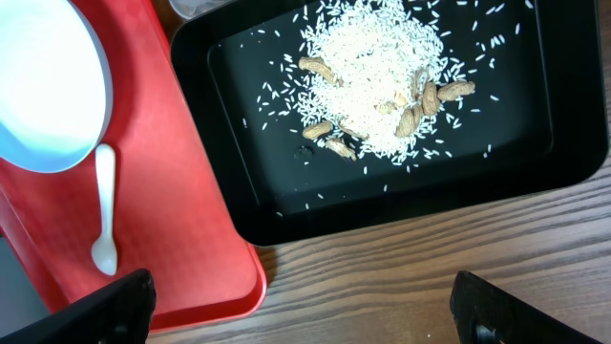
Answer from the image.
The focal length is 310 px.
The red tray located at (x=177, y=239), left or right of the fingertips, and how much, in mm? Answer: Left 134 millimetres
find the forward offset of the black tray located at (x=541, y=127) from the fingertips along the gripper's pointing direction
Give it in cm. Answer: 15.4 centimetres
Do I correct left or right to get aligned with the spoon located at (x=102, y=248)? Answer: Left
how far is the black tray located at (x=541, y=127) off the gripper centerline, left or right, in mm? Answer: Right 179 millimetres
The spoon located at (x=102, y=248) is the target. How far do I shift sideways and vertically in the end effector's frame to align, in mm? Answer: Left 225 millimetres; down 150 millimetres
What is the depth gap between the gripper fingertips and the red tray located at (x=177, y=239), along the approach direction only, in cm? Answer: 19.4 centimetres
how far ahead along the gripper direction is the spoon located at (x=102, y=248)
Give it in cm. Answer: 20.2 centimetres
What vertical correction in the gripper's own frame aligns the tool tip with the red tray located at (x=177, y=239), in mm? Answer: Down 129 millimetres
